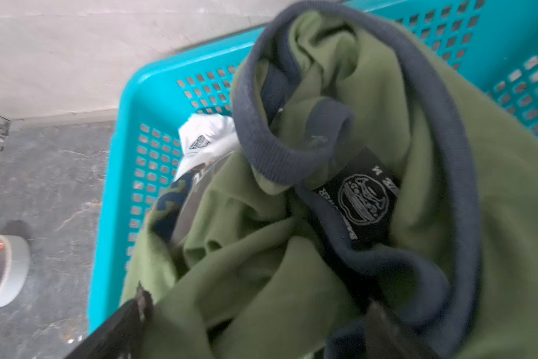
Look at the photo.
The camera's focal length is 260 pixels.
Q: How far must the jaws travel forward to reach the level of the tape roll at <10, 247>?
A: Roughly 8.1in ahead of the tips.
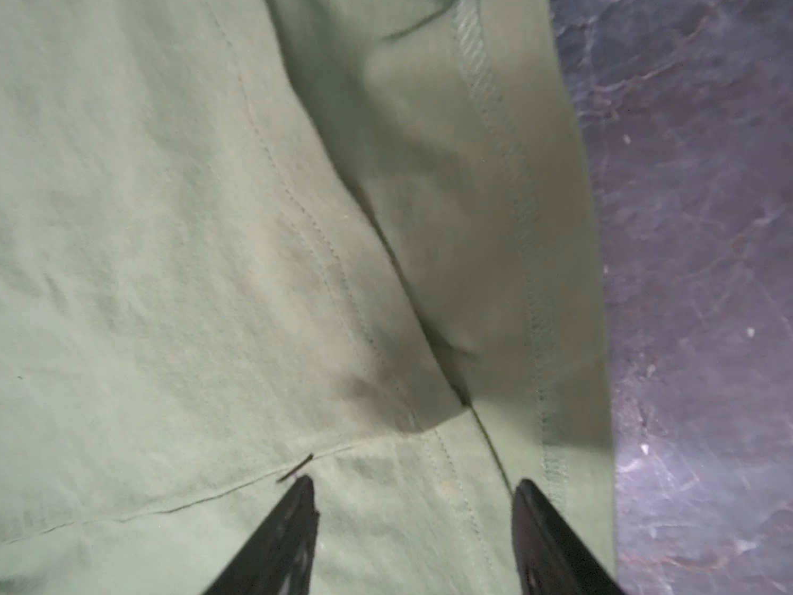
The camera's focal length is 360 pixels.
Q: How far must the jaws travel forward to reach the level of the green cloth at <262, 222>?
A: Roughly 1.5in ahead of the tips.
